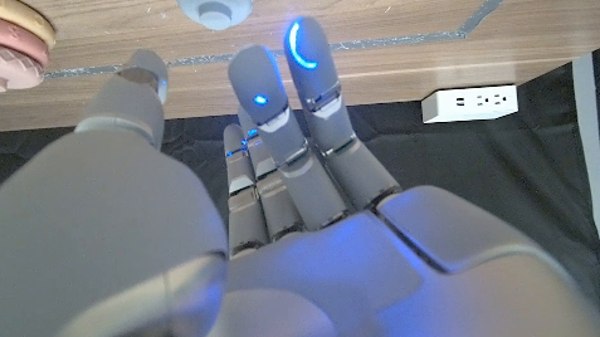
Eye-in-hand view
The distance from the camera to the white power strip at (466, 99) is 53 cm.
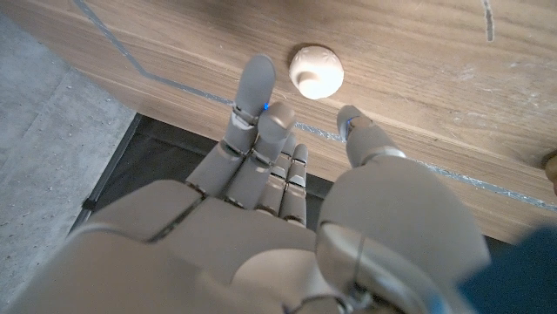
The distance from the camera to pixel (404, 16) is 12 cm.
